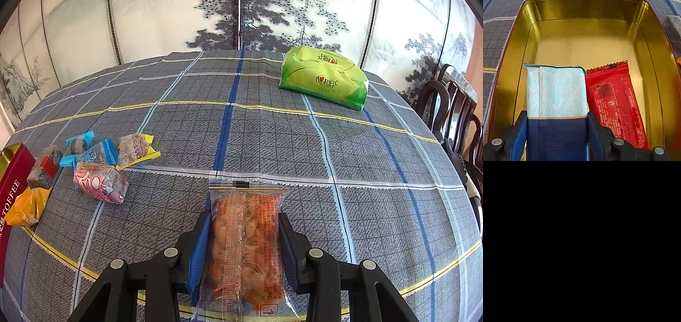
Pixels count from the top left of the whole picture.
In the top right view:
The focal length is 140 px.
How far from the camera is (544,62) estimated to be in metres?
0.18

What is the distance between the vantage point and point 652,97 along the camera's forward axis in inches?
6.37

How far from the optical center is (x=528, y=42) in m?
0.18

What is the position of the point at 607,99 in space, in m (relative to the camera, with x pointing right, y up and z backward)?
(0.026, -0.019, -0.142)

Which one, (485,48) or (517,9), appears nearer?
(485,48)

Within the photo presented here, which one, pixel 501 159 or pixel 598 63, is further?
pixel 598 63

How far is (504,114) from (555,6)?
0.515 feet

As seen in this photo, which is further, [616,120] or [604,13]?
[604,13]

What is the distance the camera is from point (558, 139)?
0.10 m

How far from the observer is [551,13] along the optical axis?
0.633 feet

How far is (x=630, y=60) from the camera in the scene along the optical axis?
0.18 m

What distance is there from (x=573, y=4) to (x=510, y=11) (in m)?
0.13

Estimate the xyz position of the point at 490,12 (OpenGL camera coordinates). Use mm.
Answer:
(-184, 143, -227)

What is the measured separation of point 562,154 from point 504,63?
99 mm

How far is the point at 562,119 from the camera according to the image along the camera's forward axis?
109 mm

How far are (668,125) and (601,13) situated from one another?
0.18 m

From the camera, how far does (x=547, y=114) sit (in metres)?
0.11

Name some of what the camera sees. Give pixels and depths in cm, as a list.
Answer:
- gold tin tray (668,59): 13.9 cm
- red snack pack (614,103): 14.1 cm
